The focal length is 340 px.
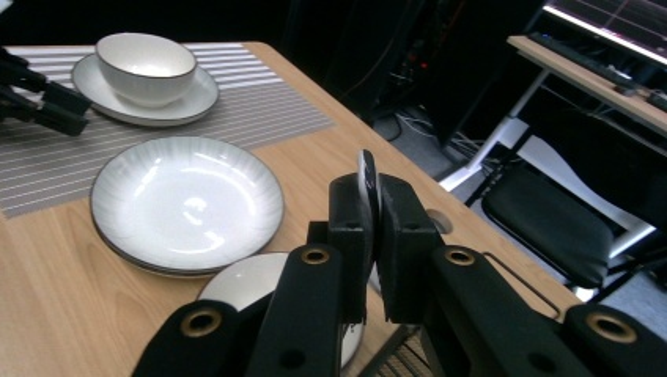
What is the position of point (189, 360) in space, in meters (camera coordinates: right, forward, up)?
(-0.020, 0.048, -0.025)

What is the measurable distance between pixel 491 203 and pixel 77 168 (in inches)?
37.53

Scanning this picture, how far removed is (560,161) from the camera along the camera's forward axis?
162.9 centimetres

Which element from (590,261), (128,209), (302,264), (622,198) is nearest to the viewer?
(302,264)

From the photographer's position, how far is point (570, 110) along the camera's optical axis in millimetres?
760

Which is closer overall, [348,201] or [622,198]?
[348,201]

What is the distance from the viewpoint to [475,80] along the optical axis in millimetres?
1617

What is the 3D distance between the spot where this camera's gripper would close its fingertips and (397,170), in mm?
471

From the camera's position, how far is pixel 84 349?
254mm

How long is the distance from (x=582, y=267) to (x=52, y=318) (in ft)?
3.497

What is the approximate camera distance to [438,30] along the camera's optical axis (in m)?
1.930

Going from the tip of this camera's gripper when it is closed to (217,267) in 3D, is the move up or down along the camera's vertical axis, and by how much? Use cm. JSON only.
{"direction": "down", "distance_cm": 6.0}

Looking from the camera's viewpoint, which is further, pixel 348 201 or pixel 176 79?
pixel 176 79

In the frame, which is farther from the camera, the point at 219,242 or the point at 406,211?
the point at 219,242

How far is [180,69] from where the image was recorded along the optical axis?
478 millimetres

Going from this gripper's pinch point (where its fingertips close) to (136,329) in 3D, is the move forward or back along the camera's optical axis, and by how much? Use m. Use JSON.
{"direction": "forward", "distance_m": 0.163}

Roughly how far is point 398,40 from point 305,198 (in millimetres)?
1303

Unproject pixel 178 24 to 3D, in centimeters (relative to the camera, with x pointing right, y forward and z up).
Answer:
(-66.9, 147.8, 71.7)

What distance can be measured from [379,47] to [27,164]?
4.602 ft

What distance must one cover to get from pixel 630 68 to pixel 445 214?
1709 mm

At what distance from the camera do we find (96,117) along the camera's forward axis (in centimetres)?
42.8

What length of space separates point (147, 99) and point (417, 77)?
1827 millimetres

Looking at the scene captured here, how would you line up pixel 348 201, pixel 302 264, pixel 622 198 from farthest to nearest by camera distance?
pixel 622 198 → pixel 348 201 → pixel 302 264

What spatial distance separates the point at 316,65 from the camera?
5.719 ft

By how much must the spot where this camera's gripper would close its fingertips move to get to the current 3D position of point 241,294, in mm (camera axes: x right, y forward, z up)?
(-78, 147, -72)

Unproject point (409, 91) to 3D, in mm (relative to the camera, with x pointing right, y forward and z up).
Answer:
(458, 2014, 572)

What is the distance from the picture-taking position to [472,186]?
6.114 ft
